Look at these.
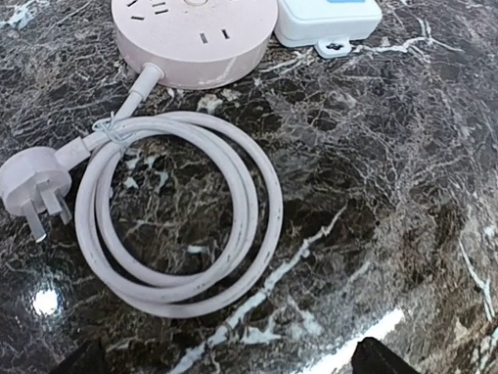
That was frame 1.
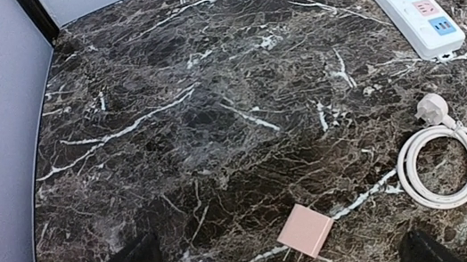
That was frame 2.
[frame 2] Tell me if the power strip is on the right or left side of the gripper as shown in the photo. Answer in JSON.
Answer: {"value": "right"}
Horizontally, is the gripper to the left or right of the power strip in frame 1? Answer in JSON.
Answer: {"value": "left"}
